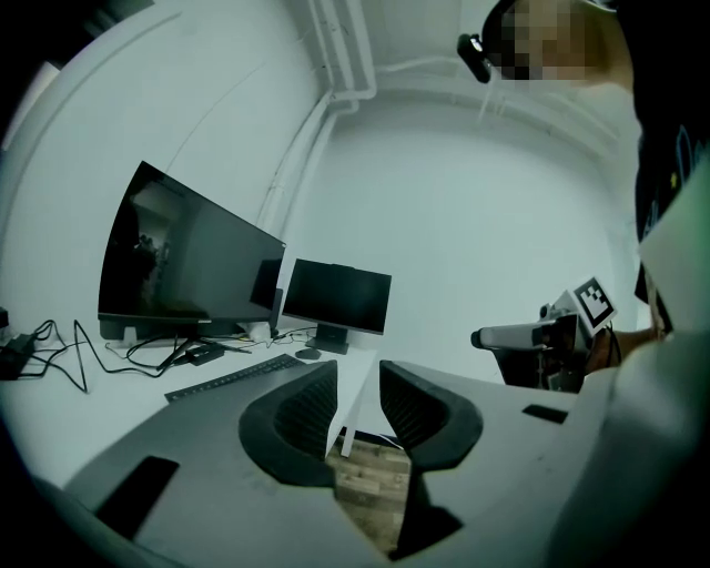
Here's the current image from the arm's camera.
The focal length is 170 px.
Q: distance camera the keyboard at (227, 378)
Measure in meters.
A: 0.30
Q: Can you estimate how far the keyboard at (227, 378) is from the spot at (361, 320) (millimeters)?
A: 624
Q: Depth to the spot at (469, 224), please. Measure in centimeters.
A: 108
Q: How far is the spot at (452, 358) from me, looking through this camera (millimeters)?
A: 976
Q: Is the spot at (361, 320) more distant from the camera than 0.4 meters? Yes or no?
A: Yes
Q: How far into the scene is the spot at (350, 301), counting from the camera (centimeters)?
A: 86
